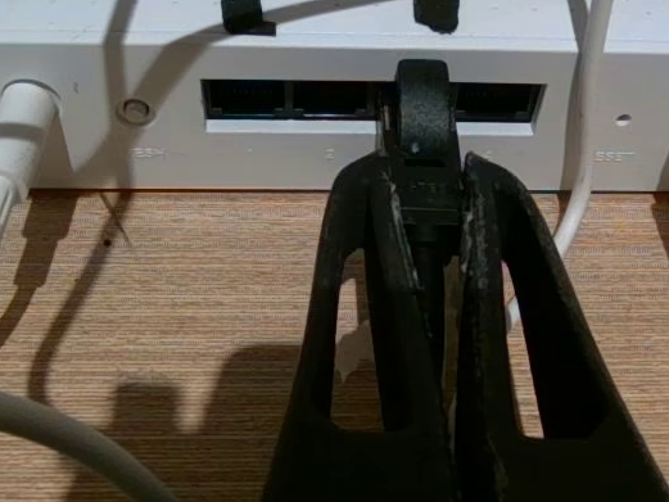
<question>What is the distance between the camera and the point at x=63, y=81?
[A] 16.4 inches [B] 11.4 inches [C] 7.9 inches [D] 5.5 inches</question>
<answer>D</answer>
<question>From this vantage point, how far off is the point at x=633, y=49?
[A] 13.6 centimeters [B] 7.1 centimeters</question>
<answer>A</answer>
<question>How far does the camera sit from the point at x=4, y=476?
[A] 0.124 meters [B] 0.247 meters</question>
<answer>A</answer>
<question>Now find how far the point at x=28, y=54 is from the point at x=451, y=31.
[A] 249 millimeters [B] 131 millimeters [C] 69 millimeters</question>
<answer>C</answer>
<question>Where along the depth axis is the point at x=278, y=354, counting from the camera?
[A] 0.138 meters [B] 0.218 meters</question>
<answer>A</answer>
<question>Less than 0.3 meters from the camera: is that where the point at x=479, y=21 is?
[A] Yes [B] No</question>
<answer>A</answer>
